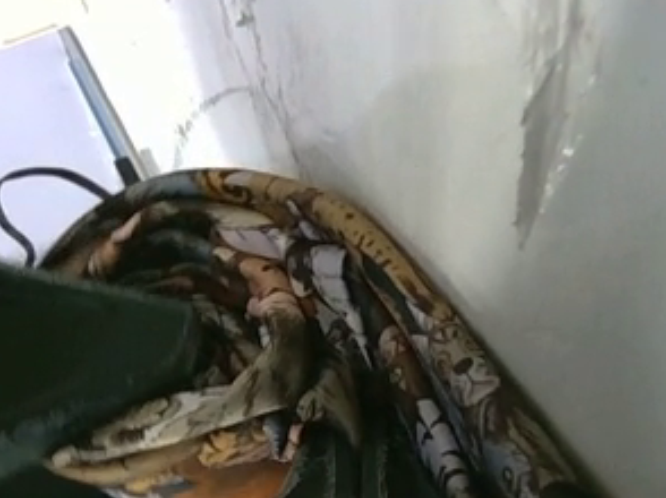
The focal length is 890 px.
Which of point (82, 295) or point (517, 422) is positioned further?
point (82, 295)

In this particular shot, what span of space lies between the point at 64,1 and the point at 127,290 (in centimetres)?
31.6

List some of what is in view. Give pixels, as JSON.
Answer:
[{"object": "tie", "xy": [436, 392]}]

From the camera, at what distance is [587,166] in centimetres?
6.5

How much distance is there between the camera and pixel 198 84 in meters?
0.214

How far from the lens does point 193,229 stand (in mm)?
150

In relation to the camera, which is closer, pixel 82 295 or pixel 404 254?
pixel 404 254

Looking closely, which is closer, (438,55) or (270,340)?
(438,55)

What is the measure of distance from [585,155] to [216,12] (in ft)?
0.369

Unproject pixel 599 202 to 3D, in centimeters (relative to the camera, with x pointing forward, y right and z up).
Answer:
(6.6, 2.0, 0.3)

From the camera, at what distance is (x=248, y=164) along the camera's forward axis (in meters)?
0.196

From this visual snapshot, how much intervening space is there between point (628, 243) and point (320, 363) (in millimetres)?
72

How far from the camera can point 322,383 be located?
0.419 feet

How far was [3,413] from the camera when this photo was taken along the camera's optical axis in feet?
0.422

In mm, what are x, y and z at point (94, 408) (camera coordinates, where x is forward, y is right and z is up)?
(130, -35, -23)

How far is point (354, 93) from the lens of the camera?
110 mm

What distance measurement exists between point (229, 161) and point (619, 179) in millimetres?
162

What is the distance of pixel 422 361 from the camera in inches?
4.40
